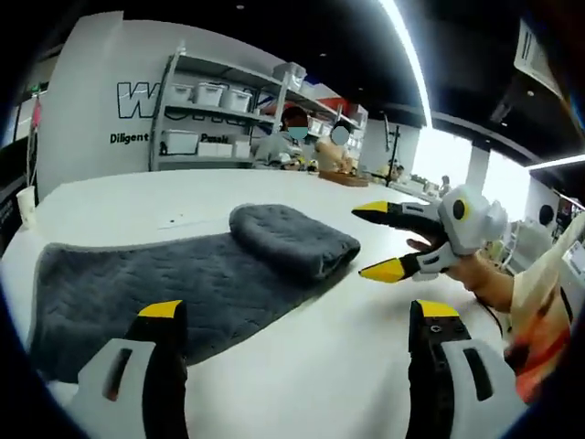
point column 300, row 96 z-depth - 262.0 cm
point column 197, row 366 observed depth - 10.4 cm
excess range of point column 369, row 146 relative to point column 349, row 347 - 542.2 cm
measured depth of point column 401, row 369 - 12.2 cm
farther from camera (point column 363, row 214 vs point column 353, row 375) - point column 363, row 214
